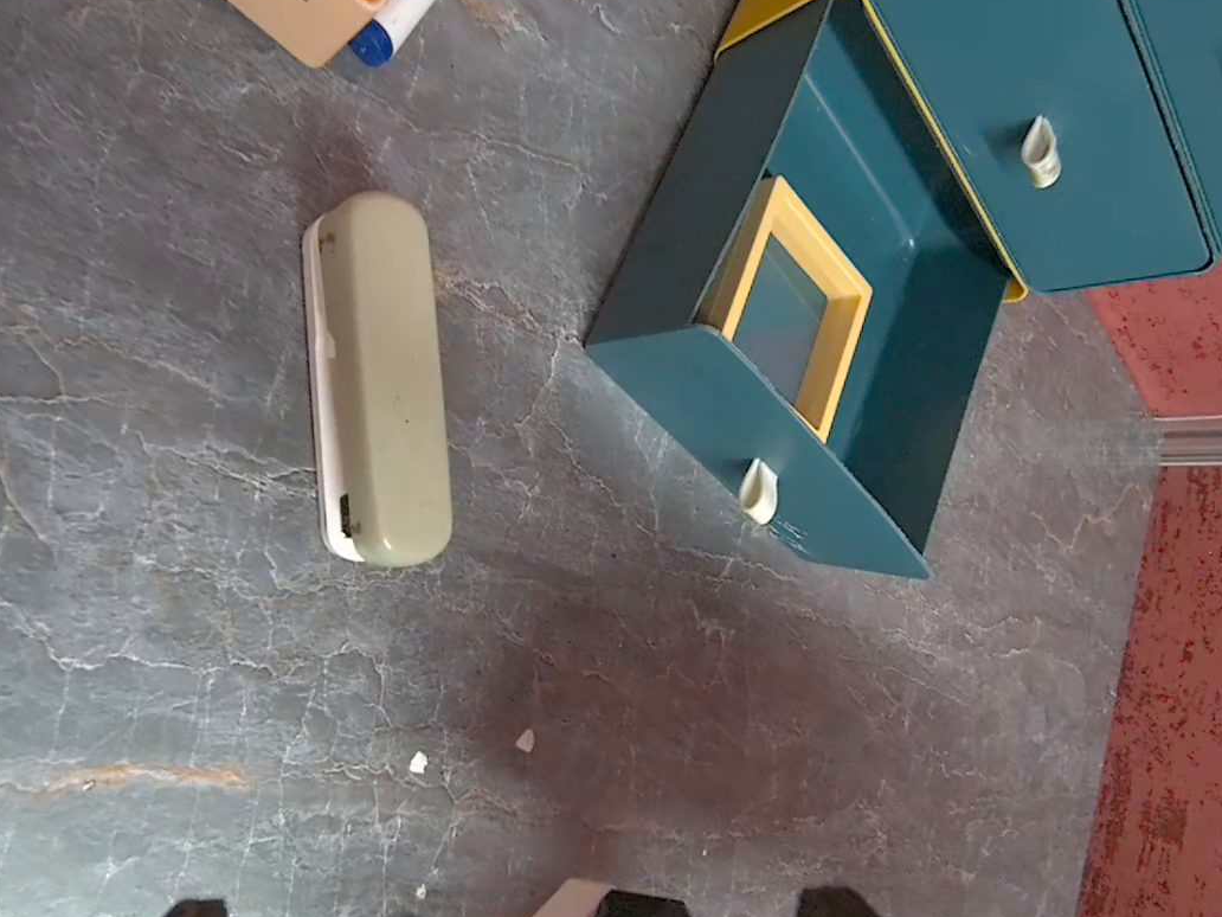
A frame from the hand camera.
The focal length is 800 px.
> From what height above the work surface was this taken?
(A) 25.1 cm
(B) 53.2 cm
A
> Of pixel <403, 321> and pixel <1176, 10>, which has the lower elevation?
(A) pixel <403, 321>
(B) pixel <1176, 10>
A
